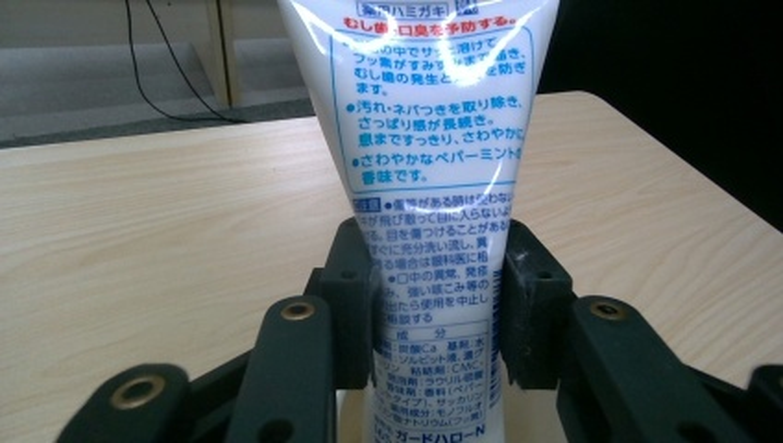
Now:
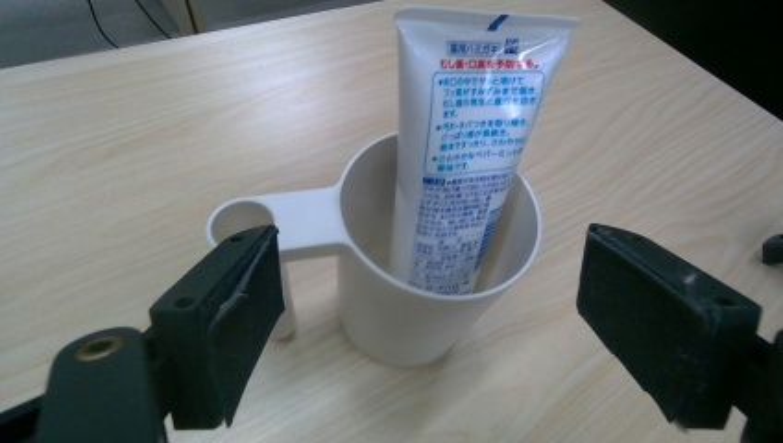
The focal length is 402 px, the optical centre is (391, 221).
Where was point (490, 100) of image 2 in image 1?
moved
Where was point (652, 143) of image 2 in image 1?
[703, 296]
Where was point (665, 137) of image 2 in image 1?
[717, 290]
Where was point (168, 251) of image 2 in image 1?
hidden
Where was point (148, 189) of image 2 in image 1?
[118, 310]
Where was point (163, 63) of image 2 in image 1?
[172, 156]
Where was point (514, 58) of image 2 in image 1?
moved
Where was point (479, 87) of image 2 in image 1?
moved
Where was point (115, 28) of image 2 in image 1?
[155, 87]
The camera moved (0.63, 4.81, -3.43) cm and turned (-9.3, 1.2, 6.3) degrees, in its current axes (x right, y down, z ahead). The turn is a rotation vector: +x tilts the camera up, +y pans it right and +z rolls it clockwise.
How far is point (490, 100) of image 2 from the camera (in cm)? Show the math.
Match in image 1: it moved, so can't triangulate
Depth by eye ≈ 12.4 cm
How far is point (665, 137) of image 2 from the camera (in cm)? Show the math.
Match in image 1: (717, 290)
Lens distortion: small
Corrected for the turn = (717, 290) rotated by (9.3, -1.2, -6.3) degrees = (703, 189)
Shift in y = 189 − 137 = 52 px
Pixels from centre = 189 − 221 = -32 px
Depth = (focal length × move down − pixels from centre × move ahead) / shift = (402 × 4.81 − (-32) × (-3.43)) / 52 = (1933.62 − 109.76) / 52 = 1823.86 / 52 = 35.1 cm
